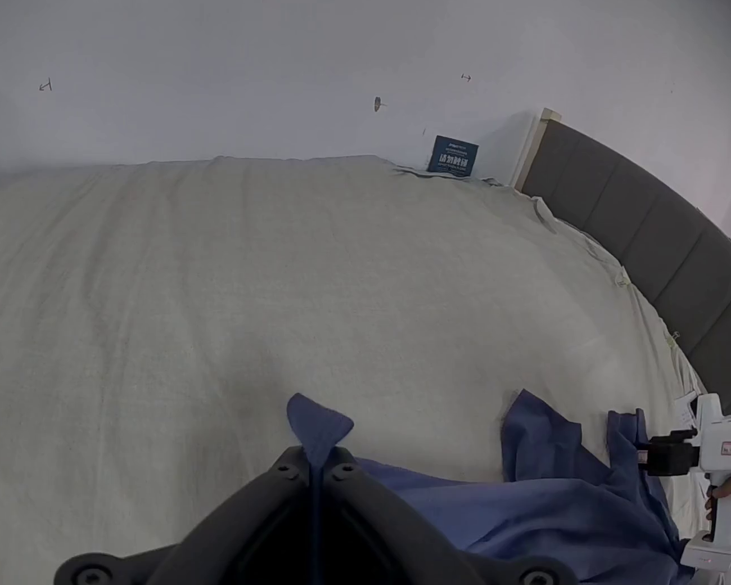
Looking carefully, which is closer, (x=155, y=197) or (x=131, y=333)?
(x=131, y=333)

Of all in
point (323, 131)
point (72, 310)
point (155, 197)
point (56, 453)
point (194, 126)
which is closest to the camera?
point (56, 453)

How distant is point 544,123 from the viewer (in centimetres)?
92.2

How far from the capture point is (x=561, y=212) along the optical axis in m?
0.886

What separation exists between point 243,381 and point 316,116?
803 millimetres

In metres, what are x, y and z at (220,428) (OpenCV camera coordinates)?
(-0.122, 0.117, 0.237)

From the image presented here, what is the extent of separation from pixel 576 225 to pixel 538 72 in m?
0.571

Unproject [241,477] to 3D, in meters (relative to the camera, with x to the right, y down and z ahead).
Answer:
(-0.095, 0.148, 0.212)

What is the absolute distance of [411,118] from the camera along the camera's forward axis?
90.2 cm

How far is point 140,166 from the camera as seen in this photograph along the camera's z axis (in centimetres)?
62.9

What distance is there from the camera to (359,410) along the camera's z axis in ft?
0.949

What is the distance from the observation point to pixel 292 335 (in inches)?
13.21

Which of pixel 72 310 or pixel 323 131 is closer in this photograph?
pixel 72 310

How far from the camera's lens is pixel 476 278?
1.674 ft

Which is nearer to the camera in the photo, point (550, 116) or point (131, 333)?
point (131, 333)

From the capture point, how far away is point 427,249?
54.5 centimetres

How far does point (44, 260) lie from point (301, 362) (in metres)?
0.428

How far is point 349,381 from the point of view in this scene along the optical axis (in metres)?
0.312

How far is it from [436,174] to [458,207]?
0.266 meters

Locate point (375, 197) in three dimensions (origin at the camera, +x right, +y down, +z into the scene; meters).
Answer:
(0.026, -0.205, 0.676)

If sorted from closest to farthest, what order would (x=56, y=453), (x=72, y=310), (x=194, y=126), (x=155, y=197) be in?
1. (x=56, y=453)
2. (x=72, y=310)
3. (x=155, y=197)
4. (x=194, y=126)

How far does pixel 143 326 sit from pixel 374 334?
0.263 meters

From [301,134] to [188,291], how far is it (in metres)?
0.677
